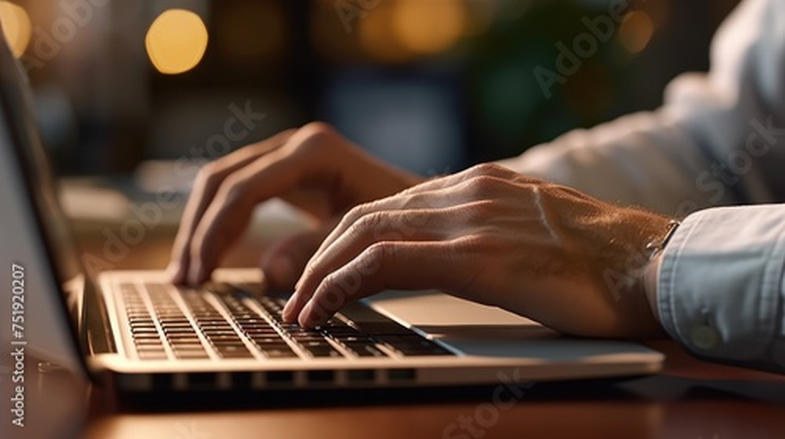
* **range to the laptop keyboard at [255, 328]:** 76.2 centimeters
